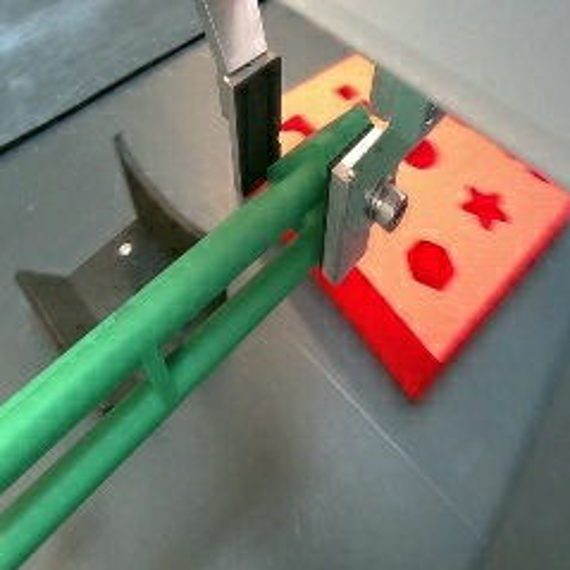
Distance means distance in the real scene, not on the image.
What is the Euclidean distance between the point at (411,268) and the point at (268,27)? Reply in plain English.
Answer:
Roughly 38.5 cm.
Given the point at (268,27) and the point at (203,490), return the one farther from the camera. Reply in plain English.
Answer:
The point at (268,27), I'd say.
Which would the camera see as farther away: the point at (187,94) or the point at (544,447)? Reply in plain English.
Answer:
The point at (187,94) is further.
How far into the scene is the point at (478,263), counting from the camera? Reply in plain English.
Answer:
That's 26.9 cm.
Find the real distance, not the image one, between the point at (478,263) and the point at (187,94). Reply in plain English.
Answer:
Close to 34.9 cm.
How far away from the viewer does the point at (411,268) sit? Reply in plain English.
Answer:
26.5 cm or so.
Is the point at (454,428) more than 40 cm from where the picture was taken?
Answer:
no
